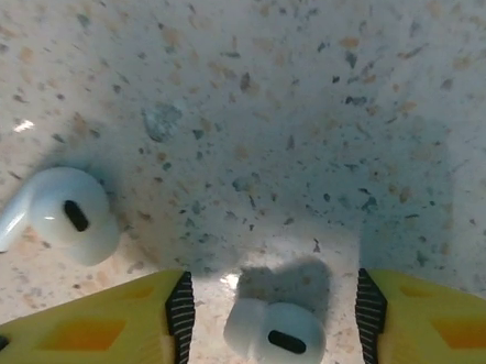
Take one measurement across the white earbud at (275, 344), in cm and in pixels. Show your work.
Physical span ≈ 2.2 cm
Edge pixels: (228, 344), (324, 344)
Span in the image = 324 - 228 = 96 px
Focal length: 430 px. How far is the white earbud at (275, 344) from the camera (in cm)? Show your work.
Distance = focal length · physical span / span in the image = 430 · 2.2 / 96 = 9.9 cm
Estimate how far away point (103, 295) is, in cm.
7.6
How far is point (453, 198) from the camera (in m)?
0.089
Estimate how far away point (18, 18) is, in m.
0.088
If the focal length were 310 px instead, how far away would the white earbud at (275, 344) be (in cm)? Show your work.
Distance = focal length · physical span / span in the image = 310 · 2.2 / 96 = 7.1 cm
